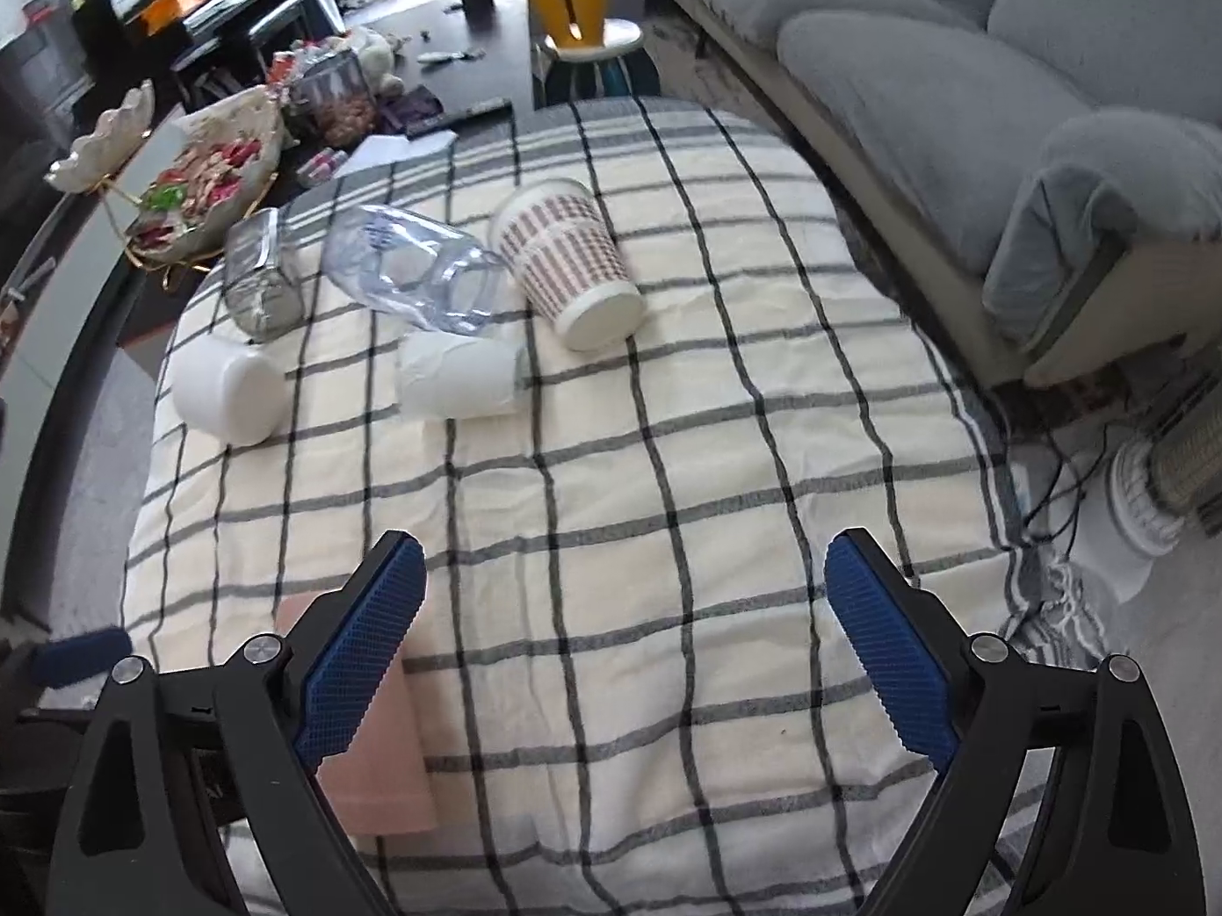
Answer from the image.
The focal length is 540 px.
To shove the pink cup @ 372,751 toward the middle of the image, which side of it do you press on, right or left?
Left
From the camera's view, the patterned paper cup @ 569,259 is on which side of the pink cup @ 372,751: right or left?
Right
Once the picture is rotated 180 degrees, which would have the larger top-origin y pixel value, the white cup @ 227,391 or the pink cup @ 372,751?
The white cup
